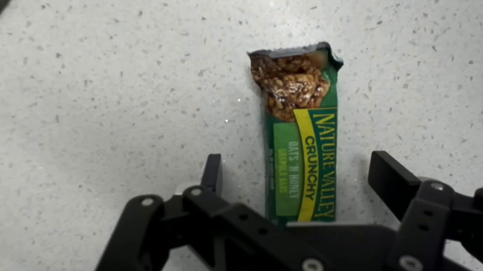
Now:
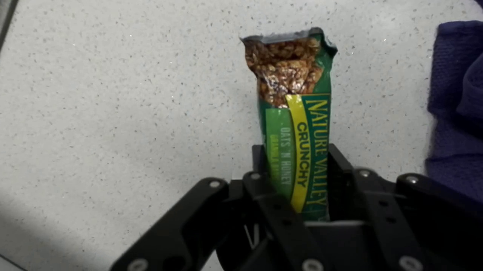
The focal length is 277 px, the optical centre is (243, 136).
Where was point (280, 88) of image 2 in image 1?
moved
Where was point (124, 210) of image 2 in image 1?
out of view
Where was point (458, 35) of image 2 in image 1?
out of view
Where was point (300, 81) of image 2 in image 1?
moved
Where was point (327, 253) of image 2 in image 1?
on the gripper
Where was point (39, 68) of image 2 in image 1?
out of view
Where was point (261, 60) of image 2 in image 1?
moved
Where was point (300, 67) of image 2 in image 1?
moved
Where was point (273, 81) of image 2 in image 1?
moved
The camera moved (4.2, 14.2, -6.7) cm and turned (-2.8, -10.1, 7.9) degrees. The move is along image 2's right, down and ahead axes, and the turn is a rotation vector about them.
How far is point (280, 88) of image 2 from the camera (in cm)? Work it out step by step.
Match in image 1: it moved, so can't triangulate
Depth by eye ≈ 14.9 cm
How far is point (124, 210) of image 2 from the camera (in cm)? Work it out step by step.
Match in image 1: out of view, so can't triangulate
Depth by eye ≈ 29.8 cm
